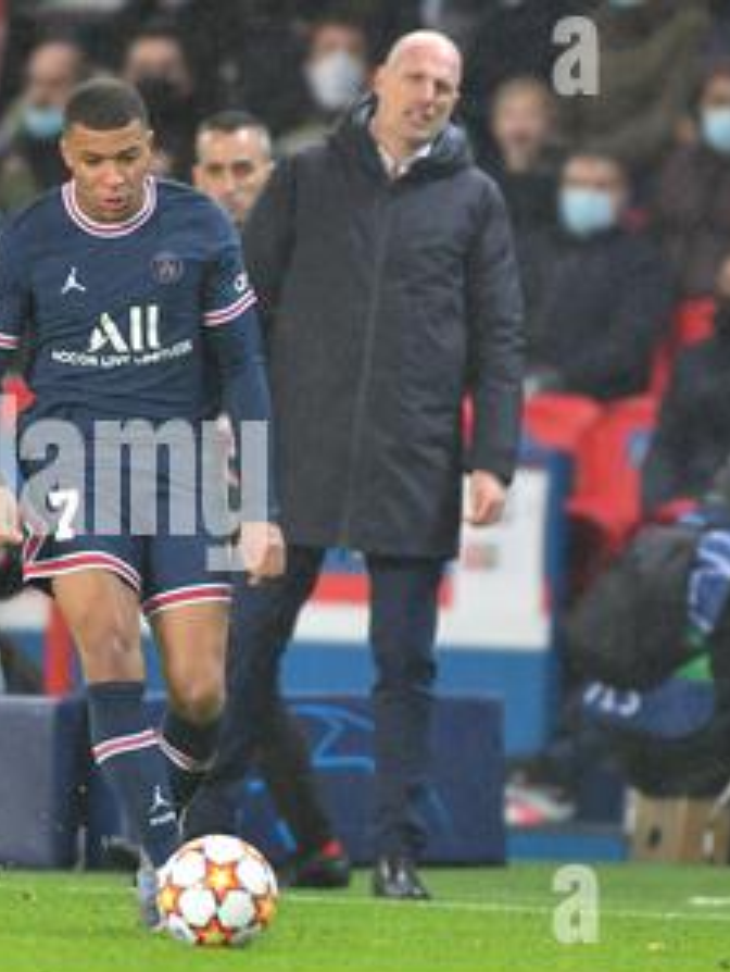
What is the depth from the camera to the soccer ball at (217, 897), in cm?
896.1
